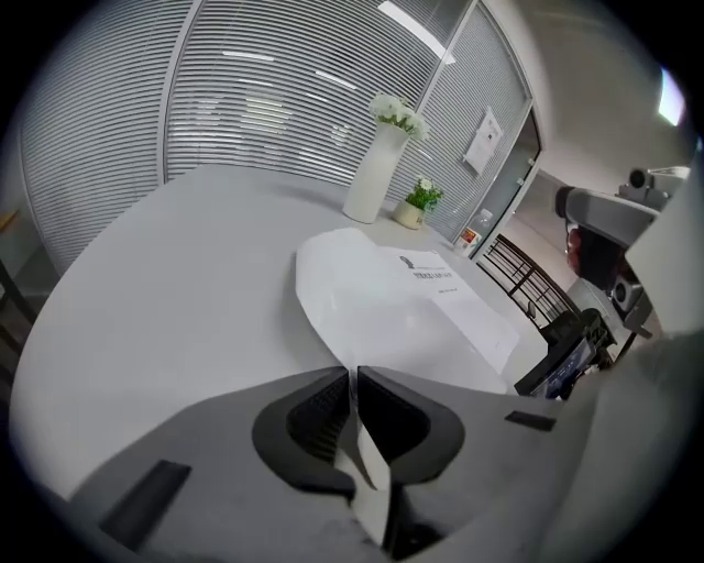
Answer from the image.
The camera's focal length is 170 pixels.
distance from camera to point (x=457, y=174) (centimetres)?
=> 102.0 centimetres
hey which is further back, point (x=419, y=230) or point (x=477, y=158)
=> point (x=477, y=158)
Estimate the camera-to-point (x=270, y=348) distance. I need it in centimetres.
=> 11.7 centimetres
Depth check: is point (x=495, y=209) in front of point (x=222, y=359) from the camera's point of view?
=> no
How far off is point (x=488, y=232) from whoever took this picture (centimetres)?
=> 189.3 centimetres
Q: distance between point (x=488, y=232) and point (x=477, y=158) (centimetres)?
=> 135.2 centimetres
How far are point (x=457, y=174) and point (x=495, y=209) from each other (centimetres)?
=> 139.2 centimetres
